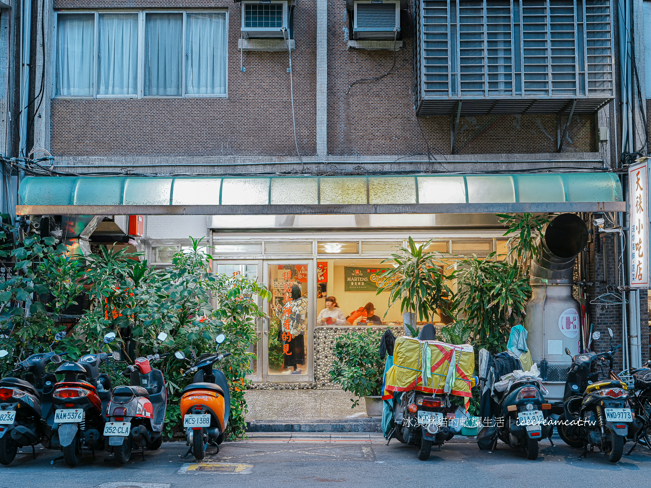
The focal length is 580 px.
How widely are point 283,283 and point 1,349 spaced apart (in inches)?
219

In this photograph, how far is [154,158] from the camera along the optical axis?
11172 millimetres

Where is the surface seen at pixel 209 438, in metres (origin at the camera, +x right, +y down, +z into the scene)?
(-1.44, 2.42, 7.20)

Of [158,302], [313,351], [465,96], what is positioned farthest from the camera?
[313,351]

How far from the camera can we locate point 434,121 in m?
11.3

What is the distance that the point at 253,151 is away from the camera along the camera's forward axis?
37.0 feet

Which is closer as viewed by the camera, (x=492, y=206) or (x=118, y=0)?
(x=492, y=206)

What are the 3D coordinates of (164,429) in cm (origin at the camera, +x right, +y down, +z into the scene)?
(-225, 259, 809)

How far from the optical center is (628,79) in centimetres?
1091

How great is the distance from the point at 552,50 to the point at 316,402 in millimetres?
7787

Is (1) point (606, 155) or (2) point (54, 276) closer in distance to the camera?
(2) point (54, 276)

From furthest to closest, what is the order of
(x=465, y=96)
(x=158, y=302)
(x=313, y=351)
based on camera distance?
(x=313, y=351) → (x=465, y=96) → (x=158, y=302)

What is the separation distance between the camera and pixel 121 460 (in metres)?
6.98

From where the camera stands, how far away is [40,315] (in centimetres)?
885

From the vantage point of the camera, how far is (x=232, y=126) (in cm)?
1133

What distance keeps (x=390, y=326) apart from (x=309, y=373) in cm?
198

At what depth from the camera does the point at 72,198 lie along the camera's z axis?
1038cm

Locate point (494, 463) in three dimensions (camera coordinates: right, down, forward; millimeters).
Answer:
(2112, 2752, 7182)

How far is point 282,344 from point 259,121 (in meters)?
4.70

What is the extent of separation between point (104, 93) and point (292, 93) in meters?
3.75

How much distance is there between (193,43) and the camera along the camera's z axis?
11.6 metres

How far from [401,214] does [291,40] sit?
4.12m
